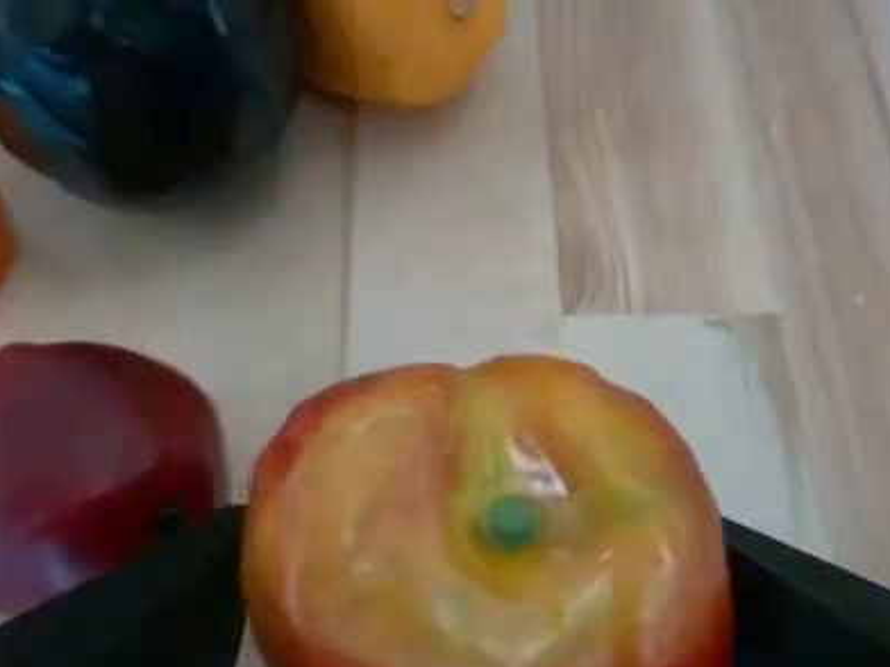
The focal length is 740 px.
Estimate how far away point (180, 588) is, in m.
0.079
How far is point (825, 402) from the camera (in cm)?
14.0
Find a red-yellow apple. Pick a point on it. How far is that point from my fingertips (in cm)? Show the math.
Where the fingertips would meet: at (467, 537), depth ≈ 10.9 cm
Red-yellow apple: at (489, 575), depth ≈ 7.0 cm
Ahead = object depth - fingertip depth = 7.0 - 10.9 = -3.9 cm
Right of the fingertips ≈ -0.2 cm
Down from the fingertips ≈ -0.3 cm
Straight-line distance = sqrt(ahead^2 + right^2 + down^2) = sqrt((-3.9)^2 + (-0.2)^2 + (-0.3)^2) = 3.9 cm
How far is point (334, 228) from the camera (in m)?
0.161
